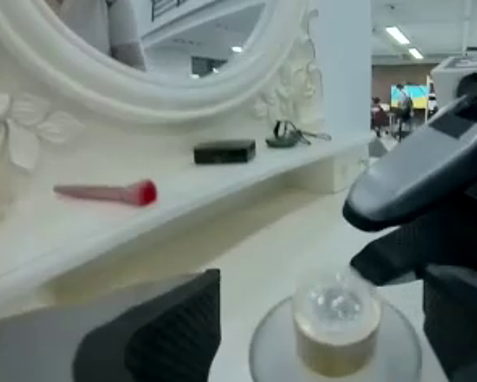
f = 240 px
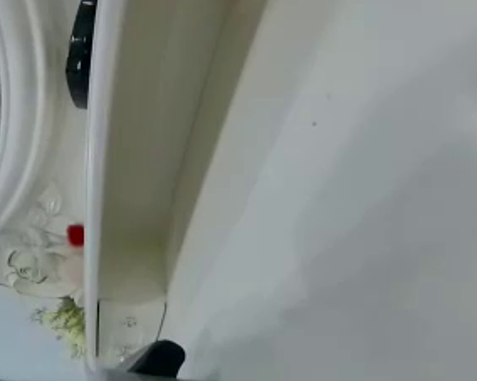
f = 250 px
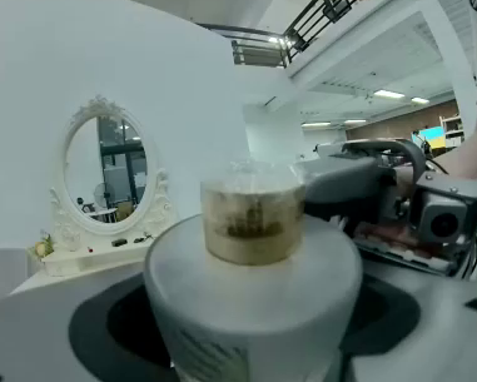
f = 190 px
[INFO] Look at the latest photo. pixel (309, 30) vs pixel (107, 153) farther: pixel (309, 30)
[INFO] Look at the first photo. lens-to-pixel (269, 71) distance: 359 millimetres
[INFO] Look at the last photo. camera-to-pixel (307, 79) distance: 2603 millimetres
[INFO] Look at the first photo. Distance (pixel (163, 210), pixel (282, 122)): 277 millimetres
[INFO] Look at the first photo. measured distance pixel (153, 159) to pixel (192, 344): 233 millimetres
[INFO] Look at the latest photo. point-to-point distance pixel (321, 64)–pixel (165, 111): 2563 millimetres
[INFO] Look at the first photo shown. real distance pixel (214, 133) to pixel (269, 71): 138 millimetres
